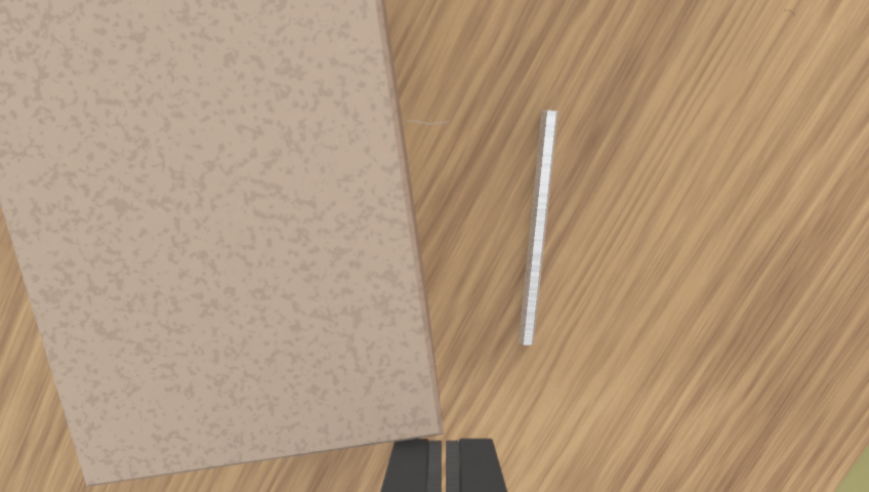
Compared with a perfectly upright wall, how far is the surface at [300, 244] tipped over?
90 deg
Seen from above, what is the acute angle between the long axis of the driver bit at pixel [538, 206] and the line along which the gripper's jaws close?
86 deg
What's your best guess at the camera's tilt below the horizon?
77 deg
